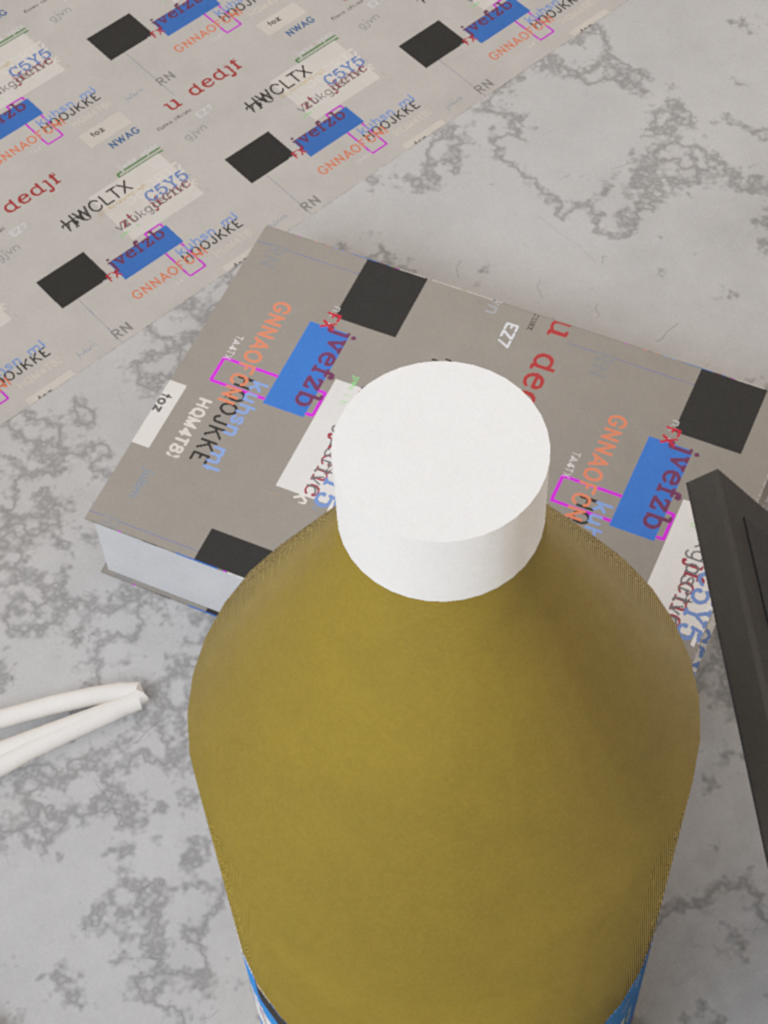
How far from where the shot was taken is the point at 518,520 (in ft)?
0.843

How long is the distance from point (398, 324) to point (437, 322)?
1.3 centimetres

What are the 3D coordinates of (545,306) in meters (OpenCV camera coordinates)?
(0.057, -0.072, 0.669)

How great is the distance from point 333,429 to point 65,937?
0.574 ft

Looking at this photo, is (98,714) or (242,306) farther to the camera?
(242,306)

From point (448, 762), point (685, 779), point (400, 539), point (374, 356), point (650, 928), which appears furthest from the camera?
point (374, 356)

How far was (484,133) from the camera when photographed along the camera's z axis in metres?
0.714

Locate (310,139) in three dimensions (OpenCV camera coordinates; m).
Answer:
(-0.068, -0.345, 1.770)

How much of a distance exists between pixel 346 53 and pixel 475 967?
160.3 centimetres

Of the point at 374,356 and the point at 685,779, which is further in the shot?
the point at 374,356

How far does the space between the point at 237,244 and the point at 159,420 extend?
3.673 ft

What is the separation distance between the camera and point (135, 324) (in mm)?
1660

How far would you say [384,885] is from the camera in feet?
0.981

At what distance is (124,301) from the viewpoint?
1.674 metres

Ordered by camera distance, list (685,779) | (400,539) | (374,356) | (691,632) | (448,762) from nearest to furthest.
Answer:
(400,539)
(448,762)
(685,779)
(691,632)
(374,356)

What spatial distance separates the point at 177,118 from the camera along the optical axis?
5.872ft

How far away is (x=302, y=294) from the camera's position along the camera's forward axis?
0.633m

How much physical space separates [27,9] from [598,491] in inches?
56.60

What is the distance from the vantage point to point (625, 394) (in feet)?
1.991

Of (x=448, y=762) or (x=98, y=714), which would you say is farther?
(x=98, y=714)

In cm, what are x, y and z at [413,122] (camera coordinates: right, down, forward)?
(2.7, -36.3, 177.8)

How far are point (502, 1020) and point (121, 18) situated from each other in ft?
5.426

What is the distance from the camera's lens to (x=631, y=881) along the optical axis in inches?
12.22
